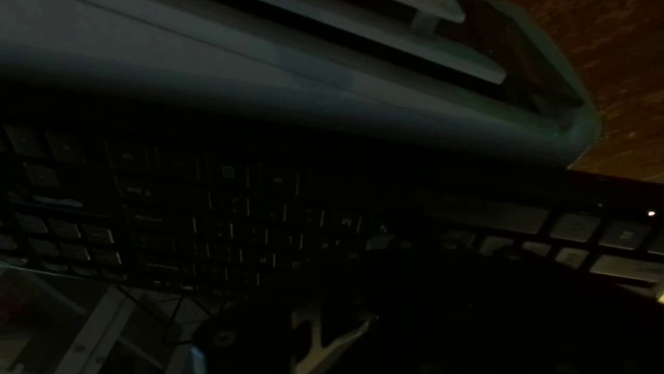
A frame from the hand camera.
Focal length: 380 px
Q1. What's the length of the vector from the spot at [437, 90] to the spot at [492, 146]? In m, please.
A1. ~0.038 m

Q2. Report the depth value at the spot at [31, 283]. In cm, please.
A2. ~149.6 cm

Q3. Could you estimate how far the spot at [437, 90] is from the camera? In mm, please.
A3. ~163 mm

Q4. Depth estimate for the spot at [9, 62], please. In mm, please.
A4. ~170 mm

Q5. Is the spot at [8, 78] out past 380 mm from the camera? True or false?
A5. false

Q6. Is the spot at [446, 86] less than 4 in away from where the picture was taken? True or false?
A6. false

